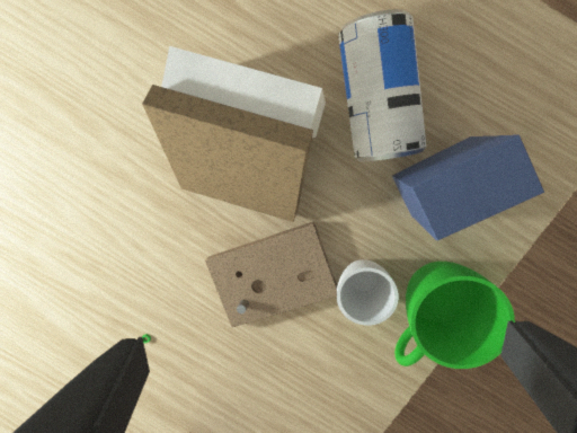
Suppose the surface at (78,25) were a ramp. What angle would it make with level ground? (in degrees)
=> 0
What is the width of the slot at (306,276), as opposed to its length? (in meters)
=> 0.01
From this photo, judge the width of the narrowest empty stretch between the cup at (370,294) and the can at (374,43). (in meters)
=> 0.10
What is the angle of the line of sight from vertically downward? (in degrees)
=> 13
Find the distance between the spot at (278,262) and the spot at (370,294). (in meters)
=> 0.10
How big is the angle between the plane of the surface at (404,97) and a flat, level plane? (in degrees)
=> 24
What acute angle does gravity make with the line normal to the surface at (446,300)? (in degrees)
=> 0
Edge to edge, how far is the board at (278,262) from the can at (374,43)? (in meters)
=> 0.08
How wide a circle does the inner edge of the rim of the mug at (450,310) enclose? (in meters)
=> 0.08
